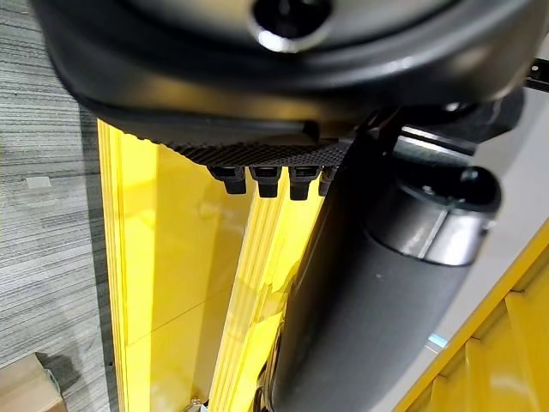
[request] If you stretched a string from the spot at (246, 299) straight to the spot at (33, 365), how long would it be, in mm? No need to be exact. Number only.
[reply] 815
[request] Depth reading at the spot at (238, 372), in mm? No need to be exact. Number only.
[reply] 437
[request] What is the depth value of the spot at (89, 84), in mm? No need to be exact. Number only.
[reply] 50
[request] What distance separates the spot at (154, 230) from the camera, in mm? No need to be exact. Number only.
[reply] 619
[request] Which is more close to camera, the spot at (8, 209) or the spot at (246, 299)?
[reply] spot at (246, 299)
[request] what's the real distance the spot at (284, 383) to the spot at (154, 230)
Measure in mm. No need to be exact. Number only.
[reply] 615
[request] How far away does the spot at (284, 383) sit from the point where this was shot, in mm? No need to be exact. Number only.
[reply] 92
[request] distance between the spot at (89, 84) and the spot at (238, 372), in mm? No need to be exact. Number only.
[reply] 481
